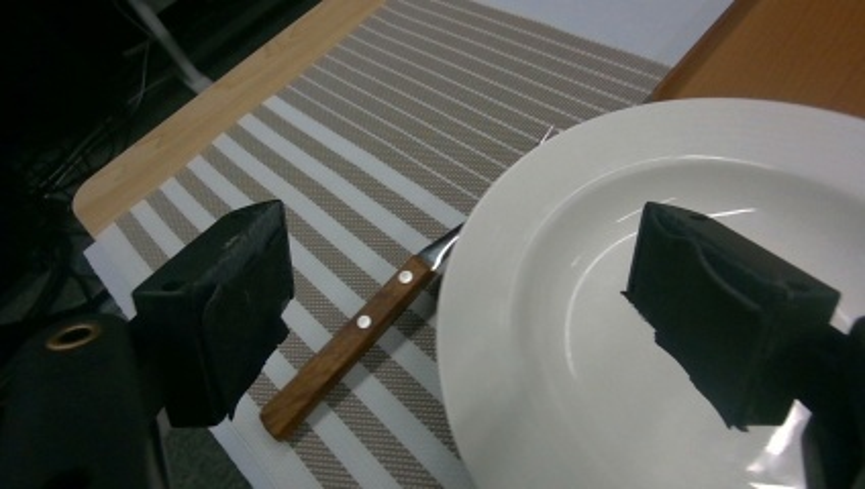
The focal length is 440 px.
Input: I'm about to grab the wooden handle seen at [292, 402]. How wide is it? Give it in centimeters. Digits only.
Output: 1.4
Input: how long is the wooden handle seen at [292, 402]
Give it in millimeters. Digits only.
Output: 97
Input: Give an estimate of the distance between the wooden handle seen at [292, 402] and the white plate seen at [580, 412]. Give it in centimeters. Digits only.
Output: 11.8
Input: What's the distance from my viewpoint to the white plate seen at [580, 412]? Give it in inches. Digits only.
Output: 6.7
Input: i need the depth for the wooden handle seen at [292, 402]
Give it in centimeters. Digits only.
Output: 18.8
